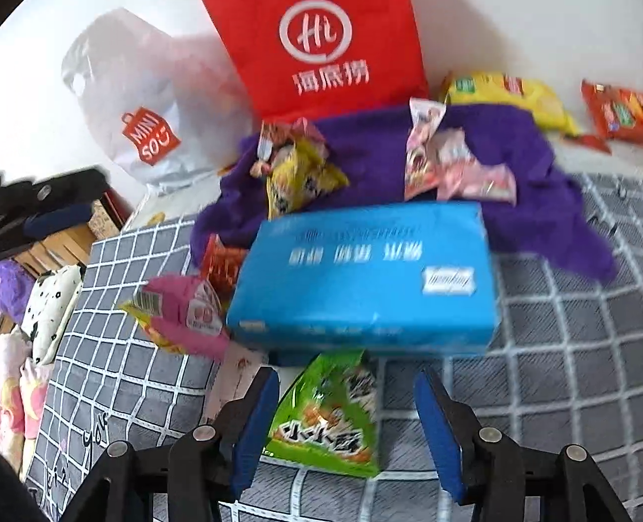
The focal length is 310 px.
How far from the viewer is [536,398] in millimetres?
137

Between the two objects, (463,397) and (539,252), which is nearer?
(463,397)

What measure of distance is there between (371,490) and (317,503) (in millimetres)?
32

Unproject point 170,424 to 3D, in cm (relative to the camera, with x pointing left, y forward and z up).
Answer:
(12.6, 20.0, -12.6)

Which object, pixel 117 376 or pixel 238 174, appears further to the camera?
pixel 238 174

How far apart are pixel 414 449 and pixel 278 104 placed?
40.9 cm

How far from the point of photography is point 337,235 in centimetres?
18.6

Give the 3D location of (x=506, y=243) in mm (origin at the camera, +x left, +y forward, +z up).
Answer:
(-137, 200, 16)

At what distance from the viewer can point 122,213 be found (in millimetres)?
739

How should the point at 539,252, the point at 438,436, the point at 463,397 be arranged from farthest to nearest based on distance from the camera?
the point at 539,252 > the point at 463,397 > the point at 438,436

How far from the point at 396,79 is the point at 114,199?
77.5cm

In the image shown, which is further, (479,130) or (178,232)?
(178,232)

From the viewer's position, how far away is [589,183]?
21.2 cm

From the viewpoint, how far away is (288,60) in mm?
321

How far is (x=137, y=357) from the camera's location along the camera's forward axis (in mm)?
256

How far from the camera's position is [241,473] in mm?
64

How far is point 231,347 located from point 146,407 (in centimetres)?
12.5

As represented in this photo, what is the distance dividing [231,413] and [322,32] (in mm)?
371

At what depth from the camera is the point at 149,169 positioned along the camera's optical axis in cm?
42.9

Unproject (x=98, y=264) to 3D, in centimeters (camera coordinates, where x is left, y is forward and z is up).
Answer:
(35.2, 39.0, 0.5)

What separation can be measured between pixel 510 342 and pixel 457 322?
67mm

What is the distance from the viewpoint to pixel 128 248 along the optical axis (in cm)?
37.8

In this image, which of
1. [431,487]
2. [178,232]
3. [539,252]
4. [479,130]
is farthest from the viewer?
[178,232]
